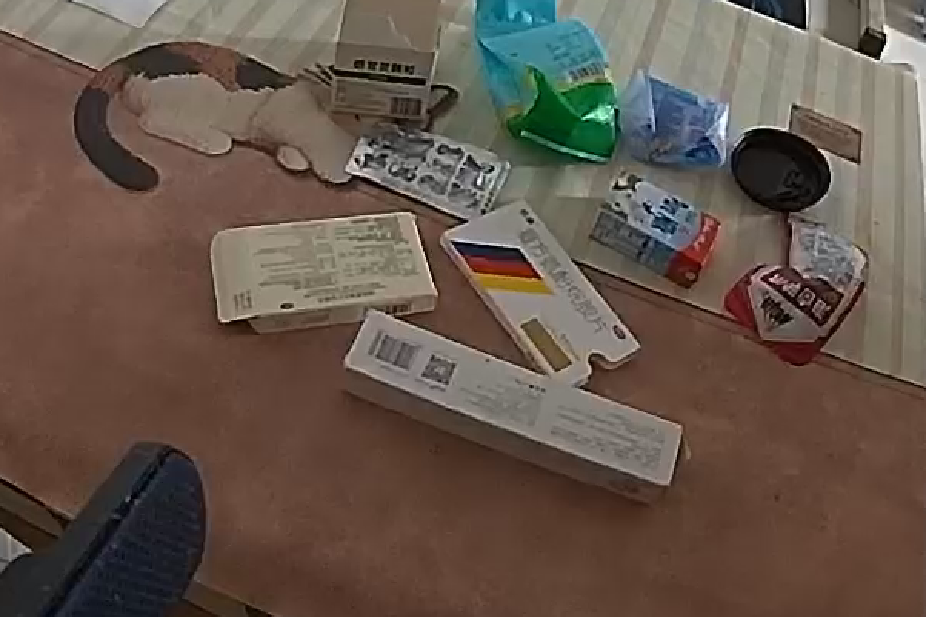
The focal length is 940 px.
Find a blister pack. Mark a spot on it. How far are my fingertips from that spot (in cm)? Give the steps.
Where the fingertips would meet: at (585, 414), depth ≈ 13.1 cm
Blister pack: at (425, 168), depth ≈ 70.4 cm
Ahead = object depth − fingertip depth = 70.4 − 13.1 = 57.3 cm
Right of the fingertips ≈ -12.1 cm
Down from the fingertips ≈ -3.5 cm
Distance = √(ahead² + right² + down²) = √(57.3² + (-12.1)² + (-3.5)²) = 58.7 cm
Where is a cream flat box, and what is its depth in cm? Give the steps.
Pixel: (320, 268)
Edges: (212, 284), (428, 261)
Size in pixels = √((428 − 212)² + (284 − 261)²) = 217 px
Physical size ≈ 14.5 cm
Distance = focal length × physical size / size in pixels = 940 × 14.5 / 217 = 62.8 cm
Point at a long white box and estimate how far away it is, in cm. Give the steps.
Pixel: (512, 425)
Edges: (349, 346), (674, 470)
Size in pixels = √((674 − 349)² + (470 − 346)²) = 348 px
Physical size ≈ 20.8 cm
Distance = focal length × physical size / size in pixels = 940 × 20.8 / 348 = 56.2 cm
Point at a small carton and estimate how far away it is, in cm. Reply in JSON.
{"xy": [656, 240], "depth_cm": 67.5}
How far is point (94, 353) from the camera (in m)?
0.52
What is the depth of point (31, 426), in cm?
47.8
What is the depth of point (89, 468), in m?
0.47
